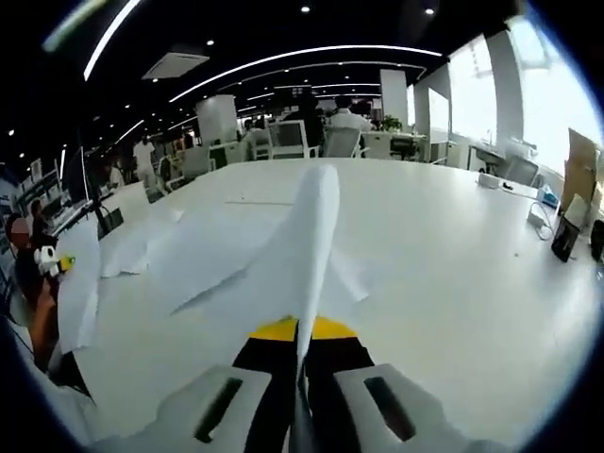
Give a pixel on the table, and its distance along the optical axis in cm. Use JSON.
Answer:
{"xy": [453, 273], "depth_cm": 22.4}

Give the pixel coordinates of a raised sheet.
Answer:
[306,255]

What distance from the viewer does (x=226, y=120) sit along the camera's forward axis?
5.730 meters

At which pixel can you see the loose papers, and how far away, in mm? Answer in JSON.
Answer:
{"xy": [189, 251], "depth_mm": 344}

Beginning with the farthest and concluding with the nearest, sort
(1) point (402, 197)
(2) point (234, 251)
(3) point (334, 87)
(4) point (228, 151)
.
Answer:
(3) point (334, 87) > (4) point (228, 151) > (1) point (402, 197) > (2) point (234, 251)

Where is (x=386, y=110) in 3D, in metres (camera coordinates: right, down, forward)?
(2.261, -3.188, 4.309)

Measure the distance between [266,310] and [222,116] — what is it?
7097mm

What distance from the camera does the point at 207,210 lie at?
1.685ft

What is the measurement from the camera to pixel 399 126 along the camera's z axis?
2.775 meters

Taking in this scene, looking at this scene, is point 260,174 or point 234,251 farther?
point 260,174

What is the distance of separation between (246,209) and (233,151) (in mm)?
3318

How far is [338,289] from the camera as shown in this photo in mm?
238

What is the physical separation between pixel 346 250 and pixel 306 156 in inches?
70.46

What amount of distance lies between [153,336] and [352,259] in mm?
305

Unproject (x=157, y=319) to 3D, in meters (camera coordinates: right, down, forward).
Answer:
(-0.202, 0.125, 0.200)

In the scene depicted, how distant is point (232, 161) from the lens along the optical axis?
3.394m

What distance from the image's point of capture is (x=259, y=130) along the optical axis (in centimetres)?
333.2

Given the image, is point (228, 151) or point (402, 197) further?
point (228, 151)

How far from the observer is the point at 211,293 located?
24.7 centimetres

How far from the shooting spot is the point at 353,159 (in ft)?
3.052
